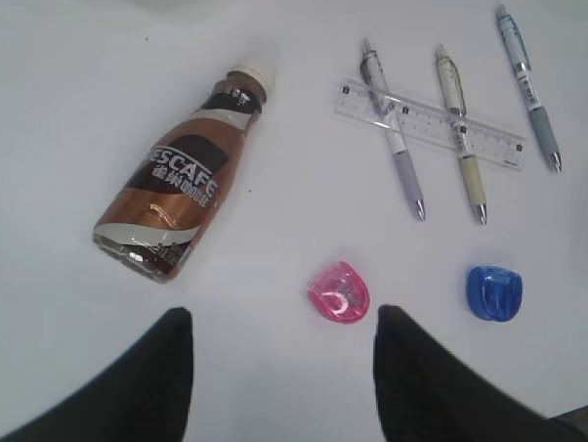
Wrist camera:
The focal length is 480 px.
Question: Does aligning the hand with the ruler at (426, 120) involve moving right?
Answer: Yes.

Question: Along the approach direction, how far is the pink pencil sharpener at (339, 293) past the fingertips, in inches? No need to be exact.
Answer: About 8 in.

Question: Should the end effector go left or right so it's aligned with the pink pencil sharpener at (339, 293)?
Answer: The answer is right.

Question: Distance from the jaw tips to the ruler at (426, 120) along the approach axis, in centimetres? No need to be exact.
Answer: 28 cm.

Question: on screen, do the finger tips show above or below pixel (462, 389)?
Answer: In the photo, the finger tips are above pixel (462, 389).

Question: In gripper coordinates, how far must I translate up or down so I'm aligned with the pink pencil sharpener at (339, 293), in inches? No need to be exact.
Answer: It's 4 in down in the gripper's frame.

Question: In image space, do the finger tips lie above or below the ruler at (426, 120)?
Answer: In the picture, the finger tips are below the ruler at (426, 120).

